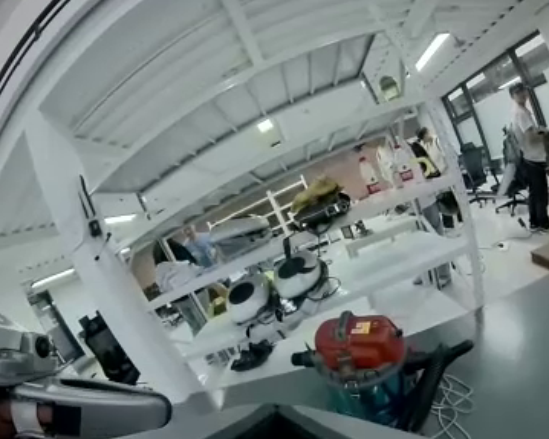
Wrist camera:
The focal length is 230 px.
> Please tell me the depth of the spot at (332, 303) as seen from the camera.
113.1 centimetres
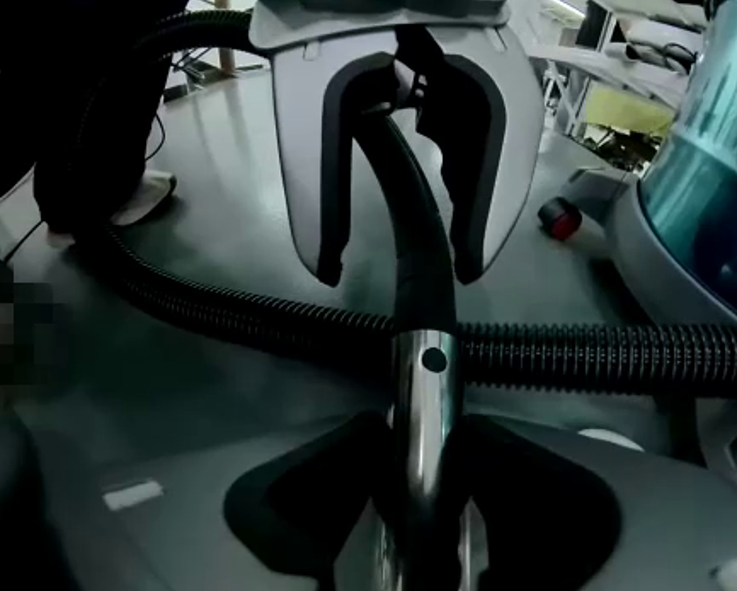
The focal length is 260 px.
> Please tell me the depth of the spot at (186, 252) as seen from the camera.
27.2 centimetres
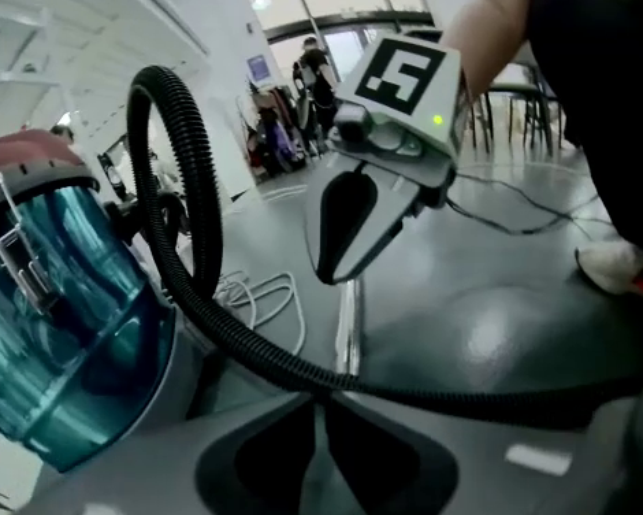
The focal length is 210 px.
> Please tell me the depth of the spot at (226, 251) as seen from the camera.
77.5 centimetres
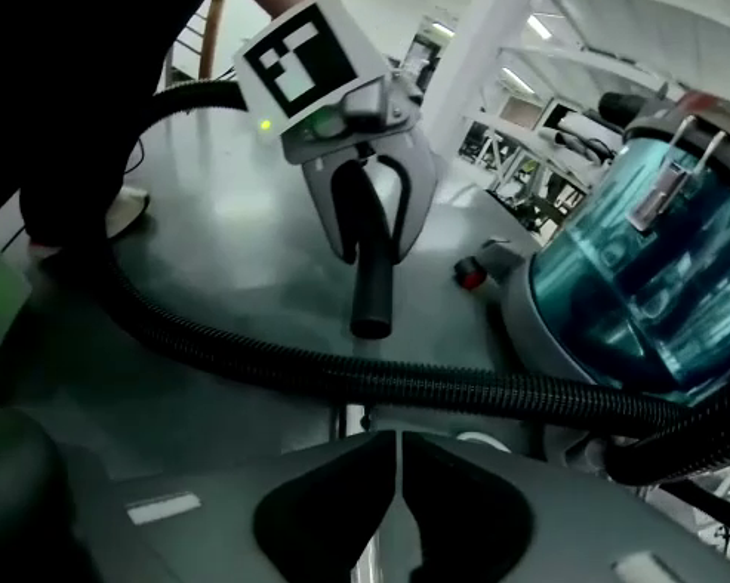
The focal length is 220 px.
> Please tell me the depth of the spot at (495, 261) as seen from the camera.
29.0 centimetres
